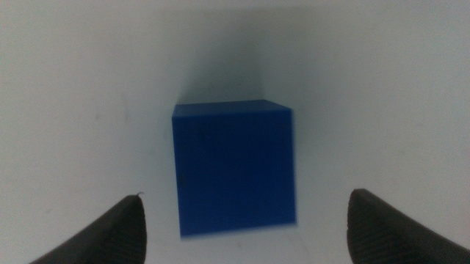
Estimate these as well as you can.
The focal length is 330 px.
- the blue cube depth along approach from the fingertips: 2 cm
